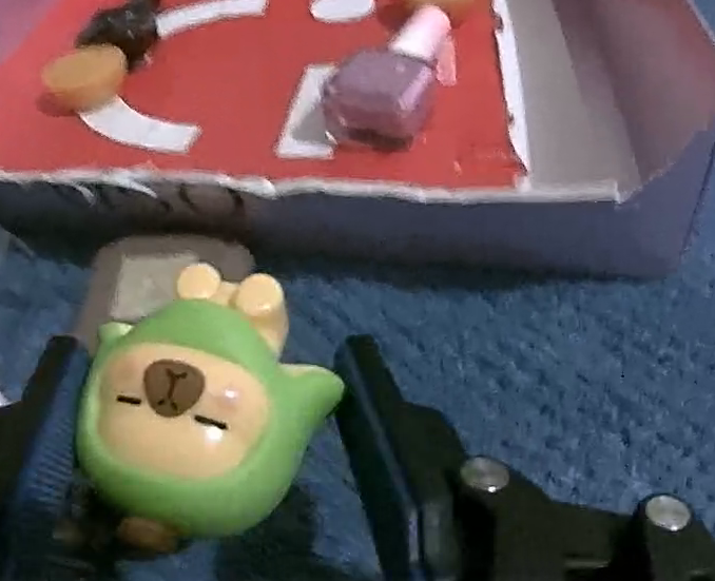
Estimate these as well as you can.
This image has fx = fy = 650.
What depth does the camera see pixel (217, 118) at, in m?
0.246
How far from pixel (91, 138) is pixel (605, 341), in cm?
20.6
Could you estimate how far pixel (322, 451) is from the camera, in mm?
154
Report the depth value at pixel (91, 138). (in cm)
24.2
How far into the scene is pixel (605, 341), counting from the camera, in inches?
6.7
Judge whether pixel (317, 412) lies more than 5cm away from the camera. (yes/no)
Yes
